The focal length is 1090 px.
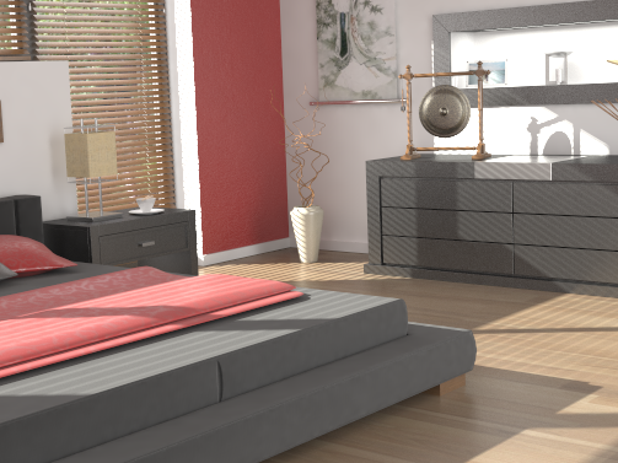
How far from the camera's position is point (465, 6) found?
19.7 feet

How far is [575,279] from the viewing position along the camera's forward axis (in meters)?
5.20

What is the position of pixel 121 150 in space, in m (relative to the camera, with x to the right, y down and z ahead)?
(-1.05, -0.45, 6.04)

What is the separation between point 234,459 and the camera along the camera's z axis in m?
2.77

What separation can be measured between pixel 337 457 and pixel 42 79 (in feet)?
9.61

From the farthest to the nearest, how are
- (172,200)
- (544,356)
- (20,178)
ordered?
(172,200)
(20,178)
(544,356)

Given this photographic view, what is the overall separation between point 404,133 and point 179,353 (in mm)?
3574

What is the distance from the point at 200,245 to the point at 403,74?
5.00ft

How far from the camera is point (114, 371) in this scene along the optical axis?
281 cm

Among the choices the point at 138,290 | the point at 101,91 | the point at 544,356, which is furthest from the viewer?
the point at 101,91

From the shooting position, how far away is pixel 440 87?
5756mm

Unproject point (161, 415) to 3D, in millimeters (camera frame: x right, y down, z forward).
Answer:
(-379, 473, 2779)

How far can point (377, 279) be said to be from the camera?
5.73 meters

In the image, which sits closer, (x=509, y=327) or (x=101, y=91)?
(x=509, y=327)

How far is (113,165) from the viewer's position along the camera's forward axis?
523 cm

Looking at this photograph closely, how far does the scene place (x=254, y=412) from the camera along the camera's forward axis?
285 centimetres

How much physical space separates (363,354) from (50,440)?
3.95ft

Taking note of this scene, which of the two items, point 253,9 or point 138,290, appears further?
point 253,9

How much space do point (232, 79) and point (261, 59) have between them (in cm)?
29

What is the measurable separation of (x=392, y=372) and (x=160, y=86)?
337cm

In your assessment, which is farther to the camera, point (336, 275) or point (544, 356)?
point (336, 275)

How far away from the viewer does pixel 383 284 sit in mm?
5586

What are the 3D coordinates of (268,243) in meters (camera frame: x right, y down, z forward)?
(-0.25, 0.08, 6.78)
